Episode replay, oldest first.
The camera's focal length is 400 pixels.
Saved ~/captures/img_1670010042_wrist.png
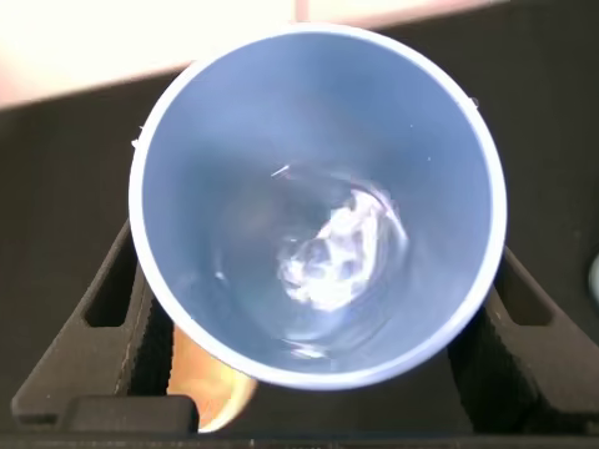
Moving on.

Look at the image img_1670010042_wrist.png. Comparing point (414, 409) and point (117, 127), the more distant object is point (117, 127).
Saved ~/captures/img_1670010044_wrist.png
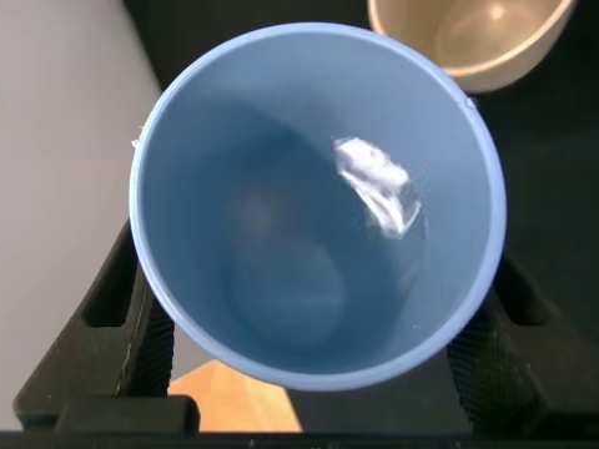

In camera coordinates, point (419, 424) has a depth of 30 centimetres.
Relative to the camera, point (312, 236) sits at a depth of 13 centimetres.
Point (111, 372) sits 7 centimetres from the camera.
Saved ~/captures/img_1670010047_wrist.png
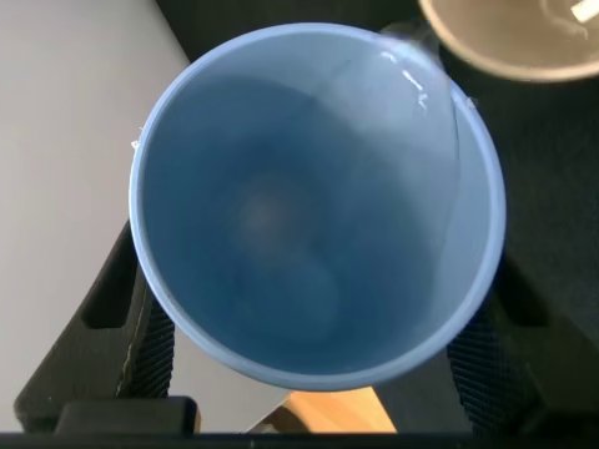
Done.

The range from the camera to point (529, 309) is 9 centimetres.
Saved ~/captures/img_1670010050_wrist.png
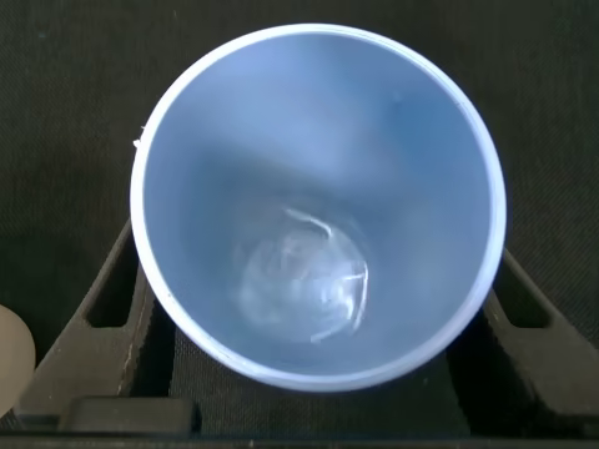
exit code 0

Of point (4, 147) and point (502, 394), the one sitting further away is point (4, 147).
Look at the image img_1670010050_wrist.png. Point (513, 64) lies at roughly 21 centimetres from the camera.
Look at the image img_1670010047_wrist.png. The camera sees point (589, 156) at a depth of 20 centimetres.
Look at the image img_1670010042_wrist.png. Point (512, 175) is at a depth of 35 centimetres.
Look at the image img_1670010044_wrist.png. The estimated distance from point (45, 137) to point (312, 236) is 31 centimetres.
